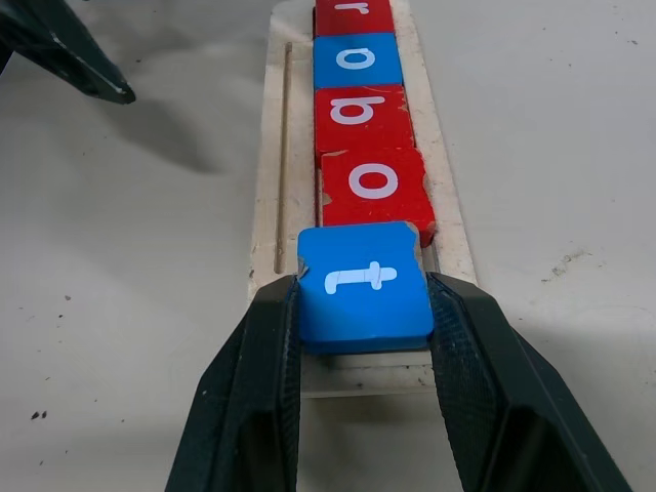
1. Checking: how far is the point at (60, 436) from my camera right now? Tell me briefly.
It's about 4 in away.
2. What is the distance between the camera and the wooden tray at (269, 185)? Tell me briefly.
Estimated at 5 in.
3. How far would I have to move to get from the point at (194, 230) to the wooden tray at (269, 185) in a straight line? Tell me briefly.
Roughly 1 in.
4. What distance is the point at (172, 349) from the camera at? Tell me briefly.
I'd say 4 in.
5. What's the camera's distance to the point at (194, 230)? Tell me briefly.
The camera is 5 in from the point at (194, 230).
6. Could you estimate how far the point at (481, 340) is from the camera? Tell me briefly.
About 3 in.
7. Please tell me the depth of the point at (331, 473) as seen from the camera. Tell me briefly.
Looks like 3 in.
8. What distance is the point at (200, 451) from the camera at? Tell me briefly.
Around 2 in.
